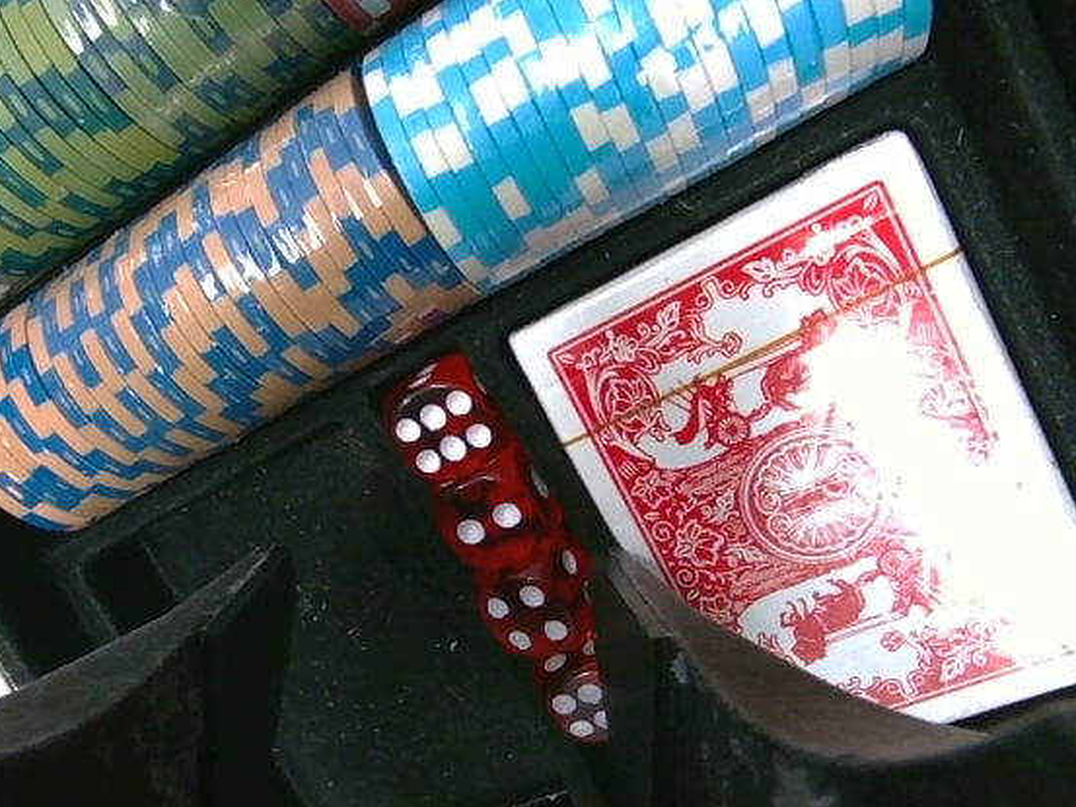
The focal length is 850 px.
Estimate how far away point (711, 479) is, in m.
0.136
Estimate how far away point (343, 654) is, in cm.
18.3
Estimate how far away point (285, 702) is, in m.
0.189
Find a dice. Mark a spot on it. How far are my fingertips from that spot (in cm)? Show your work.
Where the fingertips would meet: pixel (445, 563), depth ≈ 14.9 cm
Dice: pixel (450, 436), depth ≈ 14.0 cm
Ahead = object depth - fingertip depth = 14.0 - 14.9 = -0.9 cm
Right of the fingertips ≈ 0.1 cm
Down from the fingertips ≈ -2.2 cm
Distance = √(ahead² + right² + down²) = √((-0.9)² + 0.1² + (-2.2)²) = 2.4 cm
